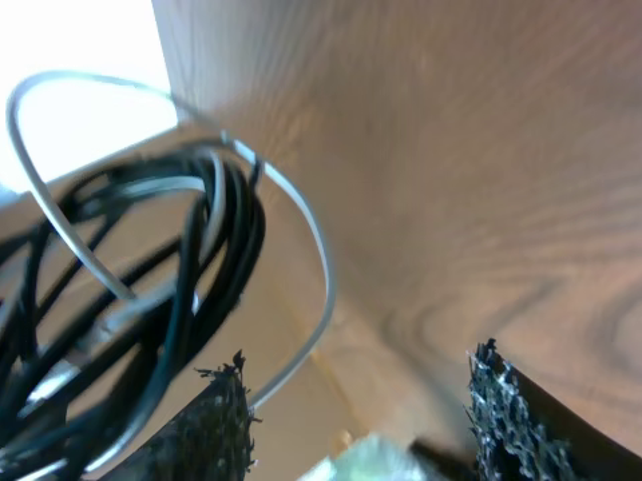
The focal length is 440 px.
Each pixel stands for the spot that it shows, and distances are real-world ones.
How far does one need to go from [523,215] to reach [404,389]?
373 millimetres

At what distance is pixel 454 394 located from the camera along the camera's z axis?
397 millimetres

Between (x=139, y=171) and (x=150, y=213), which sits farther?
(x=150, y=213)

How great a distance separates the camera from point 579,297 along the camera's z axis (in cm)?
19.8

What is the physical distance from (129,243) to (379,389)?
0.590 m

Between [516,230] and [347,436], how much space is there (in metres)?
0.844

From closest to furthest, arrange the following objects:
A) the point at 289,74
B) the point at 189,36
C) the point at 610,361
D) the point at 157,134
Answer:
the point at 610,361
the point at 289,74
the point at 189,36
the point at 157,134

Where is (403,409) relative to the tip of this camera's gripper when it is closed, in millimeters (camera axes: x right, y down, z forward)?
(106, 192, 480)

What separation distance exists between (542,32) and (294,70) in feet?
0.720

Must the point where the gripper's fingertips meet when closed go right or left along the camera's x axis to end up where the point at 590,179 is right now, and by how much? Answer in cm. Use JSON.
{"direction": "right", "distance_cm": 9.9}

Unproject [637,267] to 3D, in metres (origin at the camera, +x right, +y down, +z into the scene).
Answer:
(0.124, 0.011, 0.163)

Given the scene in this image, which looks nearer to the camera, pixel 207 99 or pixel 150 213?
pixel 207 99

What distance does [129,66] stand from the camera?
0.726 meters

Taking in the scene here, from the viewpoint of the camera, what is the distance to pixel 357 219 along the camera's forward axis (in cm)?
38.1

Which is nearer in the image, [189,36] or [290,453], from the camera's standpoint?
[189,36]

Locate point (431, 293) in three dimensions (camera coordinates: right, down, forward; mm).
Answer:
(85, 41, 330)

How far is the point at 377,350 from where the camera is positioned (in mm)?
539

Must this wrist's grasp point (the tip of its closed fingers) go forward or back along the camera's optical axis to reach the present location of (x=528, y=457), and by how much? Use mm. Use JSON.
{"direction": "back", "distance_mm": 36}

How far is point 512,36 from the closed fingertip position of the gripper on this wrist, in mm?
146

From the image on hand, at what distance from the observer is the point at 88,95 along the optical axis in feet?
2.436

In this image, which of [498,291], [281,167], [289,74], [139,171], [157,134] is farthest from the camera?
[157,134]

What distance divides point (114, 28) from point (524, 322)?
676 mm

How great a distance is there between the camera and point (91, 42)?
643mm

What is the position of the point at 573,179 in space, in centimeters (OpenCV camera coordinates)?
(10.1, -2.4, 16.8)

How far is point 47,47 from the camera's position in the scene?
2.014 ft

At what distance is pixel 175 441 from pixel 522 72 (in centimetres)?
17.0

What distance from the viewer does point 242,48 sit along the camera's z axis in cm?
40.9
